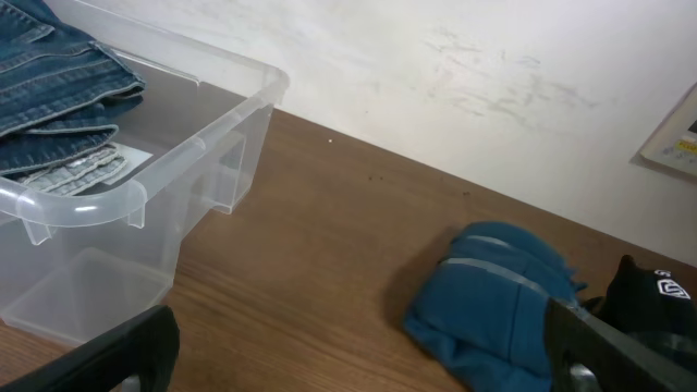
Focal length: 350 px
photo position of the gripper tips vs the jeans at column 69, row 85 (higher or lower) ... lower
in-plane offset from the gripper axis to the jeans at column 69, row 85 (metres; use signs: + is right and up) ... [-0.24, 0.03]
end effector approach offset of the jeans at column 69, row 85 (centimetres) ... 25
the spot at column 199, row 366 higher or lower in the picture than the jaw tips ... lower
